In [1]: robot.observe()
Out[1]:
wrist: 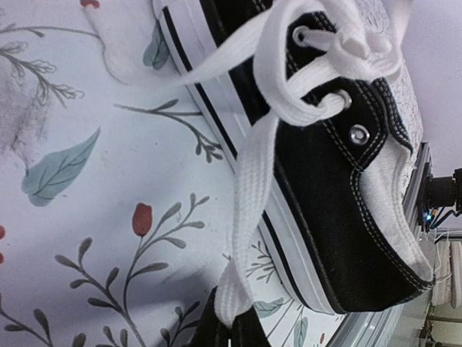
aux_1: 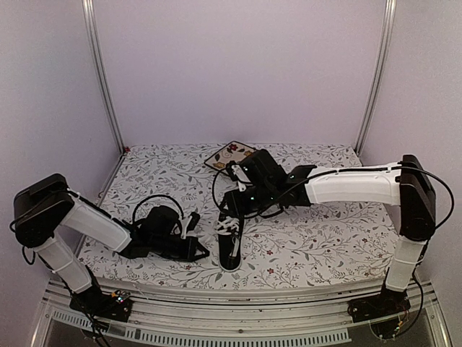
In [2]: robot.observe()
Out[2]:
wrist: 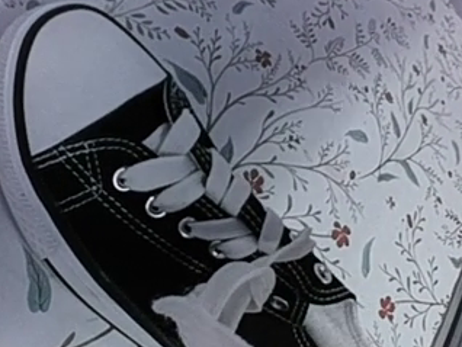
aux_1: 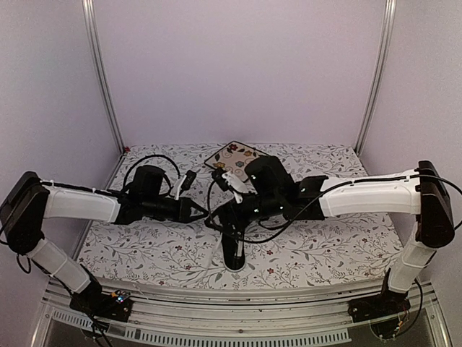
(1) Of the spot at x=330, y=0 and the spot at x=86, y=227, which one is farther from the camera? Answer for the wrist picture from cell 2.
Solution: spot at x=330, y=0
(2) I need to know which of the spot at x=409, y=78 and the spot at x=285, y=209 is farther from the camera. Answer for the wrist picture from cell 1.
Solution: spot at x=409, y=78
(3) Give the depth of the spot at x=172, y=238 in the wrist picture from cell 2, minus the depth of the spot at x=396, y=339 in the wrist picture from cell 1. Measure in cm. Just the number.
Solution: -10.4
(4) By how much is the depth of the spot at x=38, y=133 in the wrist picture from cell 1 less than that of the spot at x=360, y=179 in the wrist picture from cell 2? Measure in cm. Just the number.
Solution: 27.5
